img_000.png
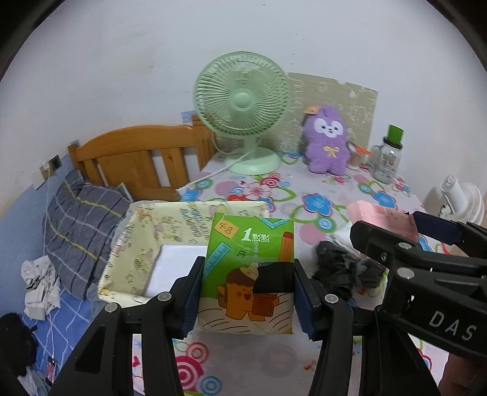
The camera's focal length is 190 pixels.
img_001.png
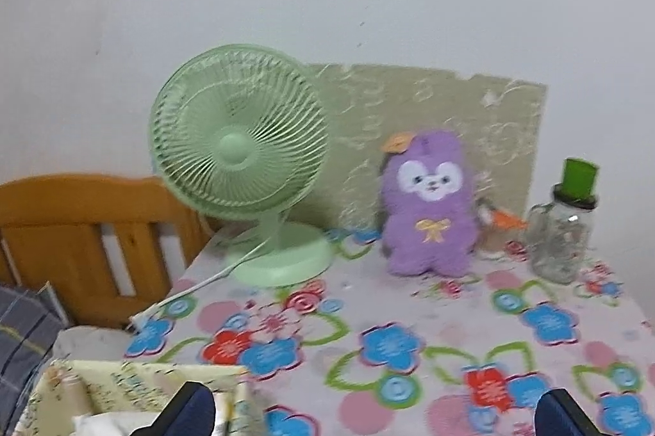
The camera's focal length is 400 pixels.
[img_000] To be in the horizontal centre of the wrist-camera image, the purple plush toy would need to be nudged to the left.
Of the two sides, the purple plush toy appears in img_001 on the right.
